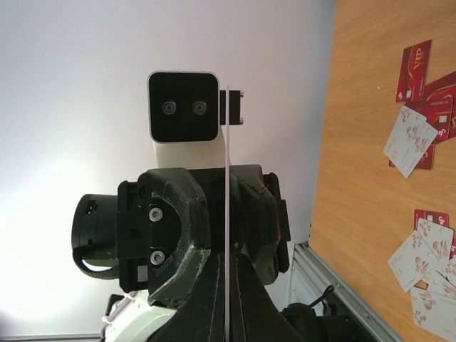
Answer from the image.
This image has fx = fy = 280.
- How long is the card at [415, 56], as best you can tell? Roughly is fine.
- 8 cm
